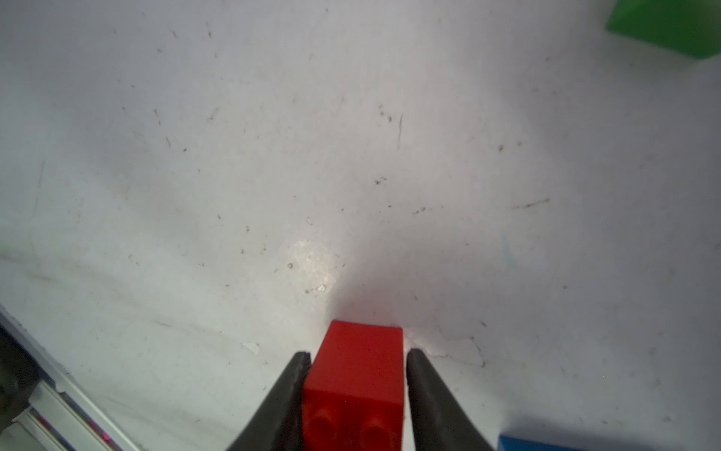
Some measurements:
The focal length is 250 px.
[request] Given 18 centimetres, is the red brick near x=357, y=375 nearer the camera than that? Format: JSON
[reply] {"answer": true}
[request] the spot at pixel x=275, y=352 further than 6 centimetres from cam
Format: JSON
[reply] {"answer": true}
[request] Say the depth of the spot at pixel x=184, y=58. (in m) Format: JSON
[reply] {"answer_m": 0.106}
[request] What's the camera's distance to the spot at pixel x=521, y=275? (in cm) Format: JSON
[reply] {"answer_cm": 9.9}
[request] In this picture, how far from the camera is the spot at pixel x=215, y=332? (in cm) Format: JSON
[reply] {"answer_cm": 12.6}
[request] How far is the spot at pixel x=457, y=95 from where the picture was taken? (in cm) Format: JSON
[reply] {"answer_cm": 9.2}
